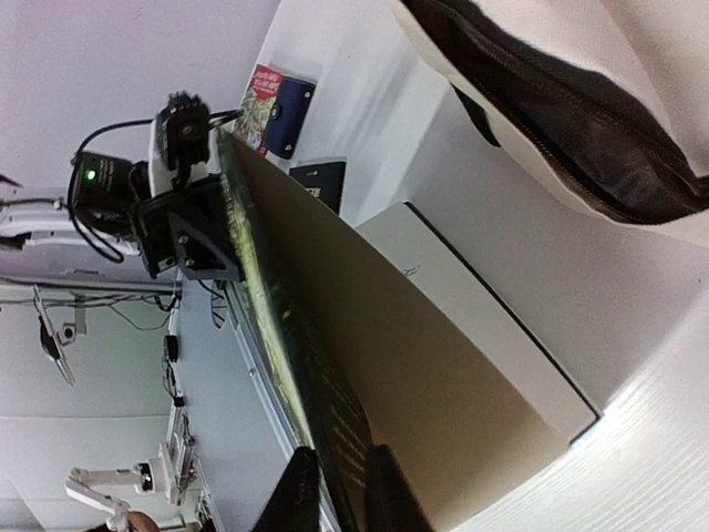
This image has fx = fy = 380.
So how far away from us is point <129, 52> in this picture?
54 cm
So how far away from us is point <177, 31> in this picture?
56 cm
So how far away from us is point <358, 88> in this picture?
38 cm
So how far away from us is point <377, 88> in this picture?
35 cm
So how far away from us is point <41, 273> in this picture?
69 cm
So how far away from us is point <433, 184> in this picture?
29 cm
What distance separates point <135, 175> from the camera?
31 cm
Not the pixel distance, the real one: how far is point <433, 184> from point <358, 88>?
16 cm
